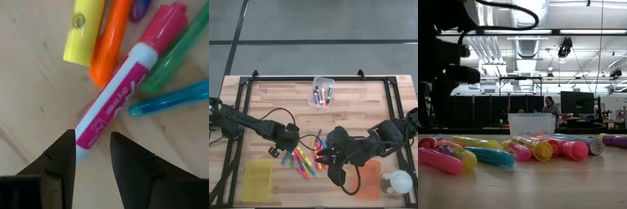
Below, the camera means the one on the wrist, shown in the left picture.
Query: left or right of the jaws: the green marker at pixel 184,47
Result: Going by the photo, right.
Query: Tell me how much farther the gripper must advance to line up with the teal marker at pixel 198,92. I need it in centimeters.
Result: Around 1.7 centimeters to go.
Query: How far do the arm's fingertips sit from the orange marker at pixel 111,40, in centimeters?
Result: About 6.1 centimeters from the orange marker at pixel 111,40.
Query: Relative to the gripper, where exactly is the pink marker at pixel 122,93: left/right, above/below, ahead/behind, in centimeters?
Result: 1.8 centimeters to the right, 2.3 centimeters up and 1.5 centimeters forward to reach the pink marker at pixel 122,93.
